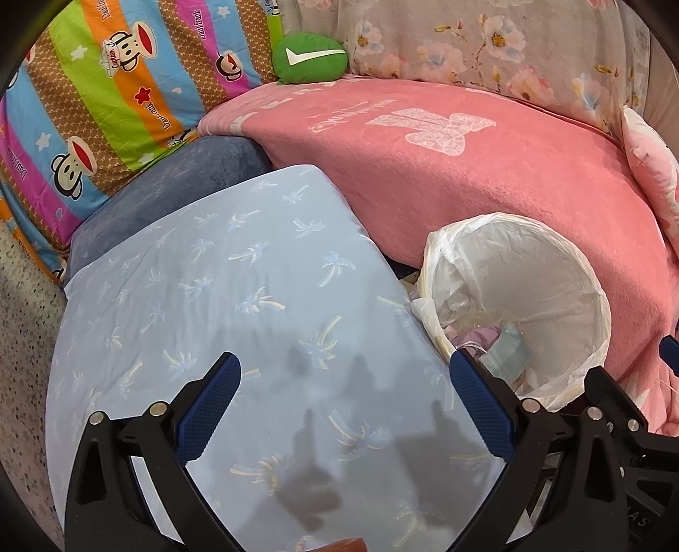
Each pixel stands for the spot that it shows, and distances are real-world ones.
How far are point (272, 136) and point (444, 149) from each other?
441 mm

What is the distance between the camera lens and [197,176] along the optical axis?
61.6 cm

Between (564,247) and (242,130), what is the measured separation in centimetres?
84.3

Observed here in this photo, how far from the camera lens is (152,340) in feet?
0.839

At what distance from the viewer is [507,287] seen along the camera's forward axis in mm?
367

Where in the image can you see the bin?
[585,271]

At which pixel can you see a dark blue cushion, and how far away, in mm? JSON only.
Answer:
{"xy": [178, 187], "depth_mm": 587}

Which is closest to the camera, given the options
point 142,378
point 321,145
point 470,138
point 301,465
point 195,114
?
point 301,465

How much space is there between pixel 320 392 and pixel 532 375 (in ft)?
1.103

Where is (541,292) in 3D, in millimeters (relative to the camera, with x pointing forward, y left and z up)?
(316, -299, -22)

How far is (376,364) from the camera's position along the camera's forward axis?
0.712ft

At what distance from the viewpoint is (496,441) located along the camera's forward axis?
63 mm

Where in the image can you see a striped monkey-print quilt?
[106, 85]

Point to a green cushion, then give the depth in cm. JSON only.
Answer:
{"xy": [309, 57], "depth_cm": 86.0}

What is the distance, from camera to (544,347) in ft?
1.015

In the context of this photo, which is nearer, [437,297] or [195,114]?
[437,297]

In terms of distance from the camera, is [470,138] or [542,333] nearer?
[542,333]

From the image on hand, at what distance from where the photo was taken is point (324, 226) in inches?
13.47

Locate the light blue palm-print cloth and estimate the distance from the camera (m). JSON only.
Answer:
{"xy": [238, 297], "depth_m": 0.284}

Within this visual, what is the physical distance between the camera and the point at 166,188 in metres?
0.577

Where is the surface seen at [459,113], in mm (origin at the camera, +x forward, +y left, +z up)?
(497, -277, 397)

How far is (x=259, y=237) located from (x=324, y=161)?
260mm
